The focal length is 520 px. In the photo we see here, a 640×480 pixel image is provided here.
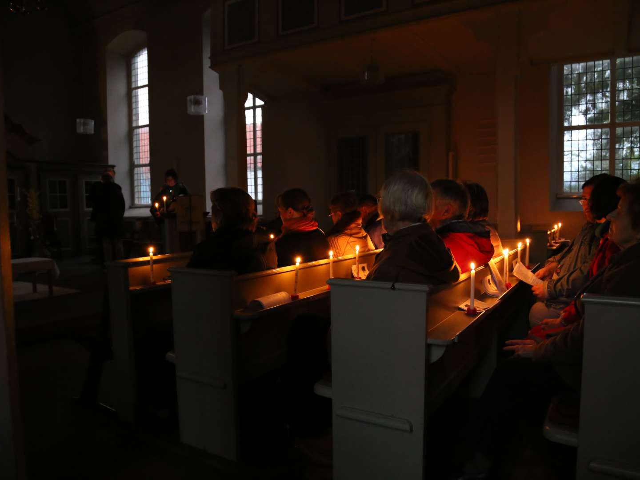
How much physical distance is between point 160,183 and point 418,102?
705cm

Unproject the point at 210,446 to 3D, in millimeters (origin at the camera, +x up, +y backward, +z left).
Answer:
(-1171, -2914, 621)

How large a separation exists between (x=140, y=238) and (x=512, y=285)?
10.9 m

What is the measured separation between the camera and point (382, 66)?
8.57 metres

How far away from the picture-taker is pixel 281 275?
130 inches

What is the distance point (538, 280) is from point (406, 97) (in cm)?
639

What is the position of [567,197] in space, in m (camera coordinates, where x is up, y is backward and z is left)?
(0.73, -8.79, -4.20)

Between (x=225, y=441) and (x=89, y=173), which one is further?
(x=89, y=173)

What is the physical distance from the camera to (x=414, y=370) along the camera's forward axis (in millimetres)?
2230

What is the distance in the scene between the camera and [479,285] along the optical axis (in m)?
3.33

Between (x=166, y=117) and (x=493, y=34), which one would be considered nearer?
(x=493, y=34)

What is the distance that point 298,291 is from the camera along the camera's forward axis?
3.50 m

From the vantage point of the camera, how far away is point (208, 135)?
12.3 metres

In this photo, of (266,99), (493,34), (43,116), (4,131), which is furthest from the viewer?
(43,116)

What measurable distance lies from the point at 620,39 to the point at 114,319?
746 cm

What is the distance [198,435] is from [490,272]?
2.10 m

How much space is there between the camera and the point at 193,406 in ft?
9.79

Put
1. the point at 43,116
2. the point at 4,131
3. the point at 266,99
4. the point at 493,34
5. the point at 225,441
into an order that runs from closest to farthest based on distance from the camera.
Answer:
the point at 4,131 < the point at 225,441 < the point at 493,34 < the point at 266,99 < the point at 43,116

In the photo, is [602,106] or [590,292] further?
[602,106]

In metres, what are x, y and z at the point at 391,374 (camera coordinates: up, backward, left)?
(-0.60, -2.29, -0.32)

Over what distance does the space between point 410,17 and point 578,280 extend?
14.3 feet

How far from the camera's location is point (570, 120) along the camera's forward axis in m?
8.77

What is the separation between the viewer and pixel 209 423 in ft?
9.56
